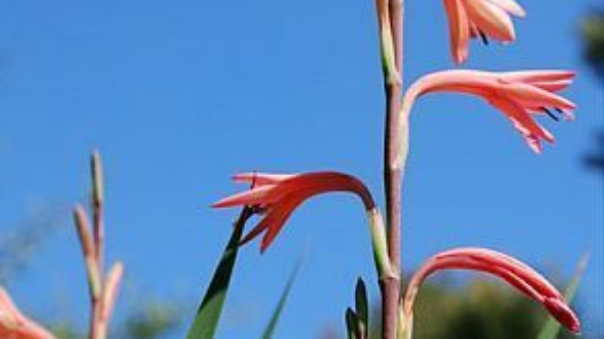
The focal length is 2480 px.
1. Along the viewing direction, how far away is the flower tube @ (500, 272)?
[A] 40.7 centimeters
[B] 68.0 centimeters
[B]
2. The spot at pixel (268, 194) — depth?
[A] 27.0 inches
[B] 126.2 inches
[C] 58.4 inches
[A]
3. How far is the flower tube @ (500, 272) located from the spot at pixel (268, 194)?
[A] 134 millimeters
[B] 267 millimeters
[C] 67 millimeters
[C]
